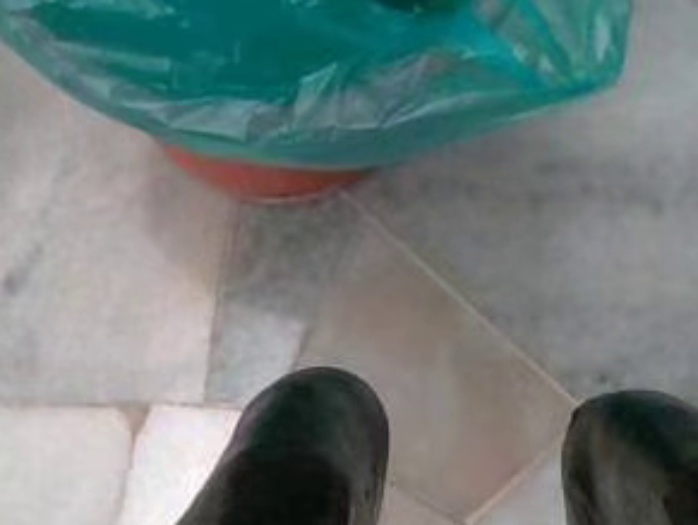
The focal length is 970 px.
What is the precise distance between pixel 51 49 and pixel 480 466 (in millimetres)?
395

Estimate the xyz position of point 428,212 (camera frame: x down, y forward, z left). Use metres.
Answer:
(-0.034, 0.687, -0.057)

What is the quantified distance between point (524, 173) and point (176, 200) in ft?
0.805

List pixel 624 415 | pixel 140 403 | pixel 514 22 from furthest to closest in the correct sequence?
pixel 140 403, pixel 514 22, pixel 624 415

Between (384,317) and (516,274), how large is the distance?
9.9cm

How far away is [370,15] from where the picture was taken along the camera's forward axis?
457mm

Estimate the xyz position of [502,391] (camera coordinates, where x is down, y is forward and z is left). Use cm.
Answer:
(9.1, 66.5, -10.8)

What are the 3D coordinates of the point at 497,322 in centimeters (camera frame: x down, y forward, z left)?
(4.3, 67.4, -10.5)

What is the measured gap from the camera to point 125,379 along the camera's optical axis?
65.6 cm

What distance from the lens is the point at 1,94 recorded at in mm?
691

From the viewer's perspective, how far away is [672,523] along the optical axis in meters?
0.068

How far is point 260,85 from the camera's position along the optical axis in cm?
42.0

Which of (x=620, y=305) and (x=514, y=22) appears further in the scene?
(x=620, y=305)

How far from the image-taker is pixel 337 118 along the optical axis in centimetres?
40.9

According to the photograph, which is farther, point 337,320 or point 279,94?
point 337,320

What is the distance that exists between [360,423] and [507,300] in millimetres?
594

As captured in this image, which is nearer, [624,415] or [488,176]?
[624,415]

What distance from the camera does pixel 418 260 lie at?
2.231ft

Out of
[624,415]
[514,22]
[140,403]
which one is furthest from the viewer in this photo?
[140,403]

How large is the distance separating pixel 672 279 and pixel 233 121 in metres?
0.395

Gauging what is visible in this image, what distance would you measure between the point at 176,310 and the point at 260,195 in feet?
0.321

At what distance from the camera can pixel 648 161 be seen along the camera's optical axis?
701mm

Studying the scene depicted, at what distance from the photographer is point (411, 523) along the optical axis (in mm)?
647
